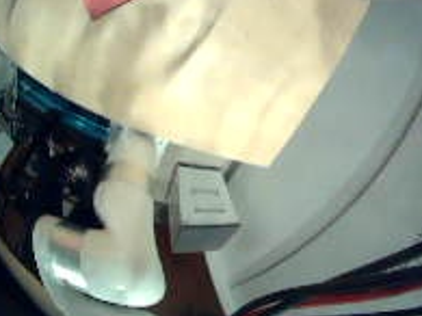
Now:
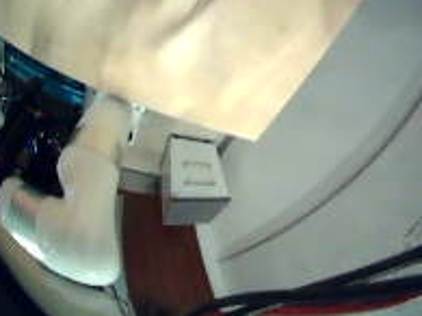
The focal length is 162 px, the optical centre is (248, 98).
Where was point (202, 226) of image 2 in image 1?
[212, 252]
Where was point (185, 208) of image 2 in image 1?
[195, 235]
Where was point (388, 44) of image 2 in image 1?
[382, 64]
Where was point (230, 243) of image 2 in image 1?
[242, 268]
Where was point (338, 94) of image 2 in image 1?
[339, 115]
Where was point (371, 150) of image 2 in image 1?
[374, 166]
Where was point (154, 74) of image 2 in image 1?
[179, 113]
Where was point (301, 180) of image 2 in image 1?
[310, 201]
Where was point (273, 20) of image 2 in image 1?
[280, 62]
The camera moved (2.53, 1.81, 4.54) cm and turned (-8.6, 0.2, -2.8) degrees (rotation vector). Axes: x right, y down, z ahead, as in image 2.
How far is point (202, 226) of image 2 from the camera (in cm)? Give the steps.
Same point in image 1: (212, 252)
Lens distortion: too large to triangulate
Depth ≈ 112.6 cm
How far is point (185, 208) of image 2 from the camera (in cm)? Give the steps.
Same point in image 1: (195, 235)
Lens distortion: too large to triangulate
Depth ≈ 88.1 cm
